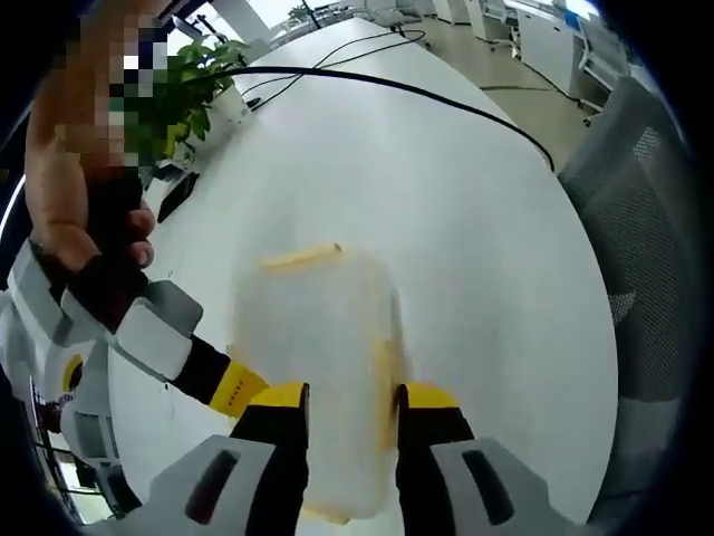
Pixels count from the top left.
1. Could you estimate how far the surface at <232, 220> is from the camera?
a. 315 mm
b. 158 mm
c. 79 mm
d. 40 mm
a
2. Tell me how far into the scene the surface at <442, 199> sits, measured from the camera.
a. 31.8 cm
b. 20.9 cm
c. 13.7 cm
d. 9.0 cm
b
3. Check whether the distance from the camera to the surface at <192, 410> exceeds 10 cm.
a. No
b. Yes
b
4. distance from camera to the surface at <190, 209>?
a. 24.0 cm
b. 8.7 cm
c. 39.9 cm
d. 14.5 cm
c
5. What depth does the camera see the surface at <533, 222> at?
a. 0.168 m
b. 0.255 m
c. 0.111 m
a
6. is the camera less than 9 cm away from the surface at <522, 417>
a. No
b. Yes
a
